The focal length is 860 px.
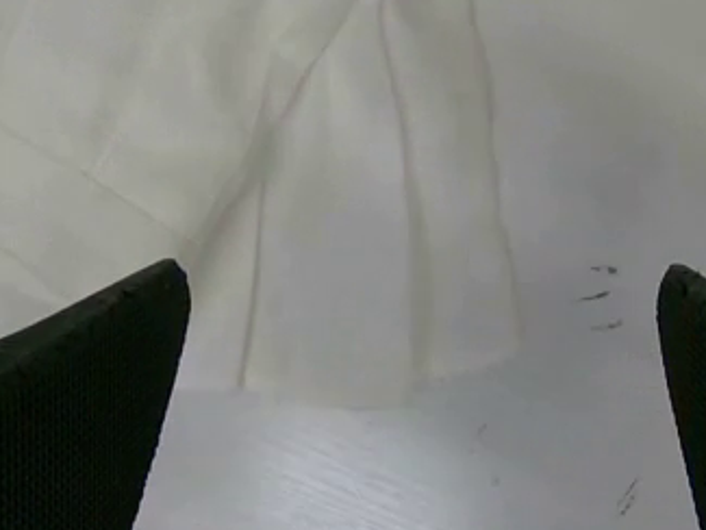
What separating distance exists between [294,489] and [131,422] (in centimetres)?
20.6

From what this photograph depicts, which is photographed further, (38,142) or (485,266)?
(485,266)

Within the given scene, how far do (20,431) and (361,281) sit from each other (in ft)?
0.70

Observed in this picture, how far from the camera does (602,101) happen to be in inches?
11.72

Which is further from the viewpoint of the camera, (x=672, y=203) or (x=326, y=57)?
(x=672, y=203)

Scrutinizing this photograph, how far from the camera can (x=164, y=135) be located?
11.30 inches

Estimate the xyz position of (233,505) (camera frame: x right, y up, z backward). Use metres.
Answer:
(-0.043, -0.087, -0.329)

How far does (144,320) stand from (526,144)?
0.646 feet

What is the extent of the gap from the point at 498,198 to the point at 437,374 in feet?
0.23

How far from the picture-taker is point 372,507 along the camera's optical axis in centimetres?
33.5

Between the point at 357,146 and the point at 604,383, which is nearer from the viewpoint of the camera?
the point at 357,146

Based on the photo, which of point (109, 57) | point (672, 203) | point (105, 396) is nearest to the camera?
point (105, 396)

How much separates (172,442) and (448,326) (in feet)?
0.35

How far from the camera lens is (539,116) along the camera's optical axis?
297 millimetres

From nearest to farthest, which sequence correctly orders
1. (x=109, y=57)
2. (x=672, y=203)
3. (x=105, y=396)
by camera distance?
(x=105, y=396) → (x=109, y=57) → (x=672, y=203)

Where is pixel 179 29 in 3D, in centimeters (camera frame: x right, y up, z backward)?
(-5.6, 7.7, -27.8)

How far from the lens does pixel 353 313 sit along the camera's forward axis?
31.2cm

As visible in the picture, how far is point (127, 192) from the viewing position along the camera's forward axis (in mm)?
291

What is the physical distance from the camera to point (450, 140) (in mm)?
297

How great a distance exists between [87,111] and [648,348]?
0.727 ft

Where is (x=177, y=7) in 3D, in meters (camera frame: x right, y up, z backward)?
(-0.057, 0.083, -0.276)

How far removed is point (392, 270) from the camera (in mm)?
309

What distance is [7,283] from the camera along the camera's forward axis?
11.69 inches
